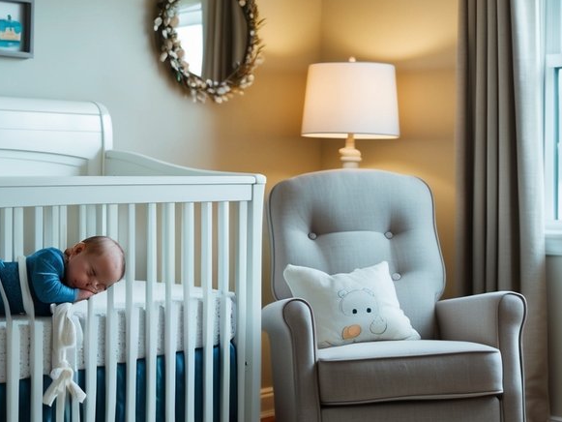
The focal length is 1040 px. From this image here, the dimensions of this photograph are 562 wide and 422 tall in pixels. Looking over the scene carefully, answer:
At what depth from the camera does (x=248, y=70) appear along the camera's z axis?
3.87 m

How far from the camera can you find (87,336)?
245 centimetres

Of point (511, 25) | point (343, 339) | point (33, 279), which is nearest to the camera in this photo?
point (33, 279)

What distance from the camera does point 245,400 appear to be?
9.63ft

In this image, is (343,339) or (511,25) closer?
(343,339)

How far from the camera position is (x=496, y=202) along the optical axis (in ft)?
11.9

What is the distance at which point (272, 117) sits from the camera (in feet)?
13.4

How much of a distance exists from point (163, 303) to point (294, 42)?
178 cm

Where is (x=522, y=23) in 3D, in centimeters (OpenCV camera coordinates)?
(81, -63, 356)

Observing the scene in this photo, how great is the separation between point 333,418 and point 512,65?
1.50m

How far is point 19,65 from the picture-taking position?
3.14 metres

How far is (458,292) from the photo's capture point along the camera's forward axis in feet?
12.3

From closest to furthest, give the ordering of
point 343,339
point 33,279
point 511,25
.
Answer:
point 33,279
point 343,339
point 511,25

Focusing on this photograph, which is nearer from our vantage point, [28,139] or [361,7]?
[28,139]

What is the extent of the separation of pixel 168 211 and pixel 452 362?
848 millimetres

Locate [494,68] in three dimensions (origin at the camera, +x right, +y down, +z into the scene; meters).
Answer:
(0.73, -0.49, 3.62)

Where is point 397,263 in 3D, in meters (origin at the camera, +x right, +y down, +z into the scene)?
(0.37, 0.17, 3.38)

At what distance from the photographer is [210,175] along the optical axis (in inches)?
108

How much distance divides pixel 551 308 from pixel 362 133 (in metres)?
0.90

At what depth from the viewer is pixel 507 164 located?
3.57 meters

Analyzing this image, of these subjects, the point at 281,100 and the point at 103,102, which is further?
the point at 281,100

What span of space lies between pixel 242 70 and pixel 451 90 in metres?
0.77

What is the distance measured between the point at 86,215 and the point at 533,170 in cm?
165
